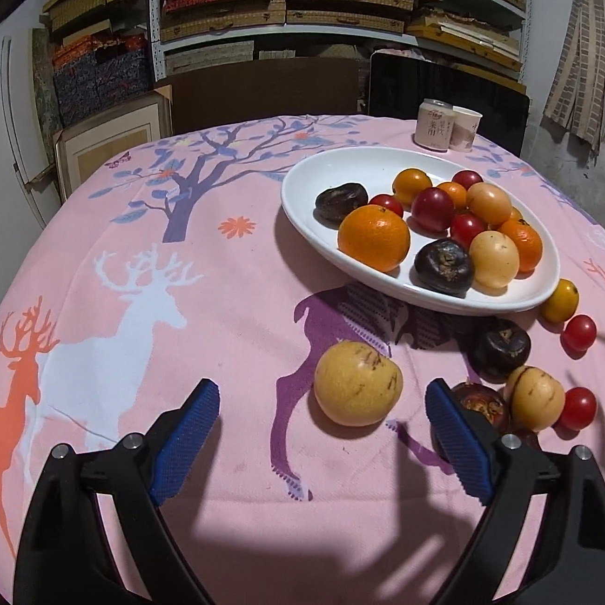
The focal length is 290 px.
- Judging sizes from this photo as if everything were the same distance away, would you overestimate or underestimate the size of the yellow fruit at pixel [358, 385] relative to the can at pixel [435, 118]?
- Overestimate
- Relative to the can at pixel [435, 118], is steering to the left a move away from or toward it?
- Away from
